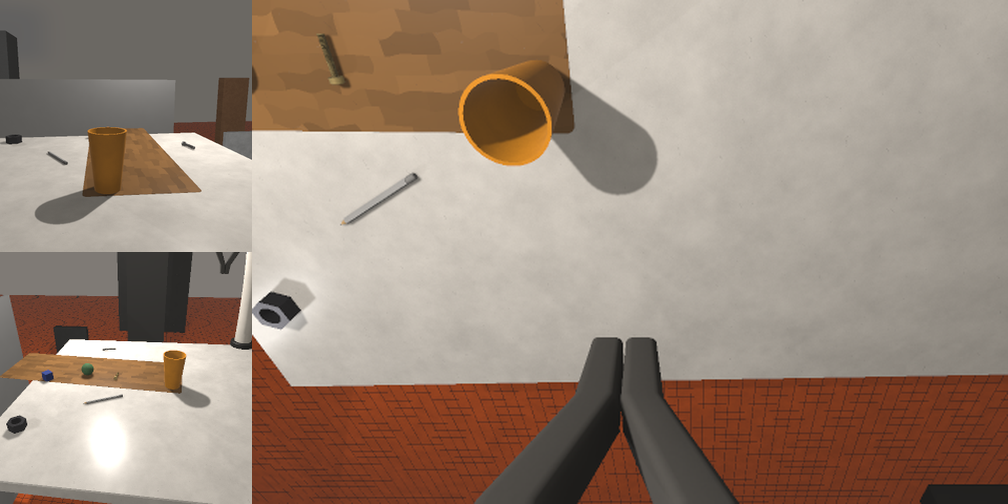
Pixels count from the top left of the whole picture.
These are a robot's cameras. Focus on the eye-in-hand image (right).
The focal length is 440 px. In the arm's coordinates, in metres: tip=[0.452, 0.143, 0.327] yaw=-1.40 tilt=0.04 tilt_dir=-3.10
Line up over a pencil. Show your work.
Pencil: pixel (380, 198)
Where the gripper would land: (650, 88)
Offset right in the image: about -0.278 m
Offset up in the image: about -0.106 m
Image right, in the arm's axes = (cos(yaw), sin(yaw)) = (cos(-1.40), sin(-1.40)) = (0.170, -0.985)
Image up, in the arm's axes = (-sin(yaw), cos(yaw)) = (0.985, 0.170)
Move = offset right * image right + offset up * image up = -0.278 * (0.170, -0.985) + (-0.106) * (0.985, 0.170) = (-0.152, 0.256) m
Target = tip + move = (0.452, 0.143) + (-0.152, 0.256) = (0.300, 0.399) m
Length of the move = sqrt((-0.152)^2 + 0.256^2) = 0.298 m
Lined up before moving (within 0.02 m)? 0.298 >= 0.02, so no
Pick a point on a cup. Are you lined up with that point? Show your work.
Cup: pixel (512, 112)
Where the gripper would land: (650, 88)
Offset right in the image: about -0.117 m
Offset up in the image: about -0.012 m
Image right, in the arm's axes = (cos(yaw), sin(yaw)) = (cos(-1.40), sin(-1.40)) = (0.170, -0.985)
Image up, in the arm's axes = (-sin(yaw), cos(yaw)) = (0.985, 0.170)
Move = offset right * image right + offset up * image up = -0.117 * (0.170, -0.985) + (-0.012) * (0.985, 0.170) = (-0.032, 0.113) m
Target = tip + move = (0.452, 0.143) + (-0.032, 0.113) = (0.420, 0.256) m
Length of the move = sqrt((-0.032)^2 + 0.113^2) = 0.117 m
Lined up (within 0.02 m)? 0.117 >= 0.02, so no
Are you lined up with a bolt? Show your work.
Bolt: pixel (329, 60)
Where the gripper would land: (650, 88)
Offset right in the image: about -0.276 m
Offset up in the image: about 0.025 m
Image right, in the arm's axes = (cos(yaw), sin(yaw)) = (cos(-1.40), sin(-1.40)) = (0.170, -0.985)
Image up, in the arm's axes = (-sin(yaw), cos(yaw)) = (0.985, 0.170)
Move = offset right * image right + offset up * image up = -0.276 * (0.170, -0.985) + 0.025 * (0.985, 0.170) = (-0.022, 0.276) m
Target = tip + move = (0.452, 0.143) + (-0.022, 0.276) = (0.430, 0.419) m
Length of the move = sqrt((-0.022)^2 + 0.276^2) = 0.277 m
Lined up (within 0.02 m)? 0.277 >= 0.02, so no
